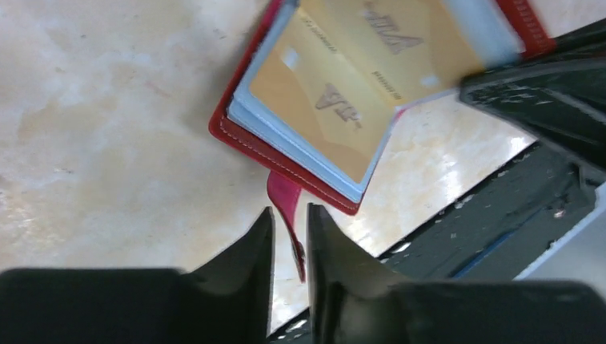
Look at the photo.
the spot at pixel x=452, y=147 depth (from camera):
25cm
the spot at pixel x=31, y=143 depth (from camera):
14cm
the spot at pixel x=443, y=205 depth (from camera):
26cm
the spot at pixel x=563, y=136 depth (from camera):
17cm
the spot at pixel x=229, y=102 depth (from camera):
16cm
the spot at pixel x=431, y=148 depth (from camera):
24cm
